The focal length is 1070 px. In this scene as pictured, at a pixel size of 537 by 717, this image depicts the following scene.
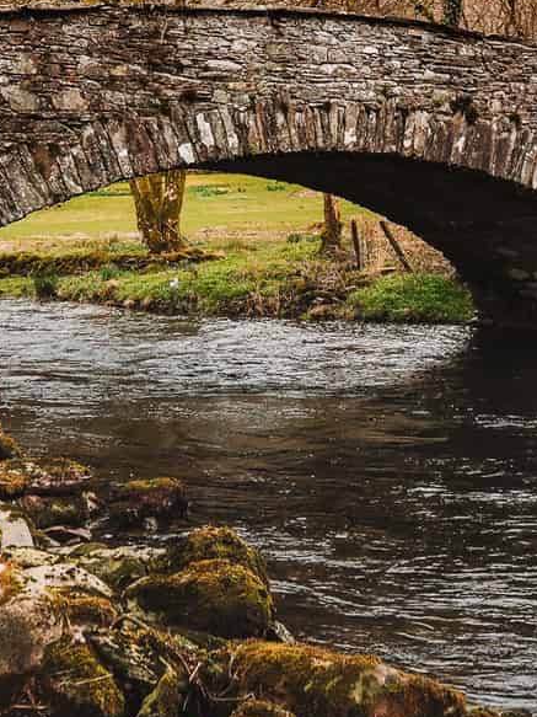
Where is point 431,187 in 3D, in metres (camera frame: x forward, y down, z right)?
(15.30, -2.48, 2.37)

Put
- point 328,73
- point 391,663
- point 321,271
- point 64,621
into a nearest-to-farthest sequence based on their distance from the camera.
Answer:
point 64,621, point 391,663, point 328,73, point 321,271

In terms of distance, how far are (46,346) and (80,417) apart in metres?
5.74

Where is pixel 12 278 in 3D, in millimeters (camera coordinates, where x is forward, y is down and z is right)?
(27152, -2055, -6503)

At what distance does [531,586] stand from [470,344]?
446 inches

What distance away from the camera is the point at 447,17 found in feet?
56.0

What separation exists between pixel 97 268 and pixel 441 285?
28.8 feet

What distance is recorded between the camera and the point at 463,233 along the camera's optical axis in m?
17.8

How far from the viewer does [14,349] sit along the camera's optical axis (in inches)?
684

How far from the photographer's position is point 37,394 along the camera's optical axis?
13620 millimetres

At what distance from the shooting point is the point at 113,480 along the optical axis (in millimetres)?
9423

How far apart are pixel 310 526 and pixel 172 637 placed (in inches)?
150

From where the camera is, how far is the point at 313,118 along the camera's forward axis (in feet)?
40.4

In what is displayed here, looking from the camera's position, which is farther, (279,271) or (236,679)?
(279,271)

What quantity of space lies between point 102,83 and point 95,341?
25.4 ft

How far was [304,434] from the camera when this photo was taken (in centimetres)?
1169

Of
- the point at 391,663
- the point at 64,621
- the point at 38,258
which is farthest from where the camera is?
the point at 38,258

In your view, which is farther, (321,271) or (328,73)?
(321,271)

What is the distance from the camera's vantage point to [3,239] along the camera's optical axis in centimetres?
3213

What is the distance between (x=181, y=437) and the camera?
11.5 metres

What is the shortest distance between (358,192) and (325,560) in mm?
10222

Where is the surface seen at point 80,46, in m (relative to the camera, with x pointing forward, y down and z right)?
(10.94, -3.28, -1.98)
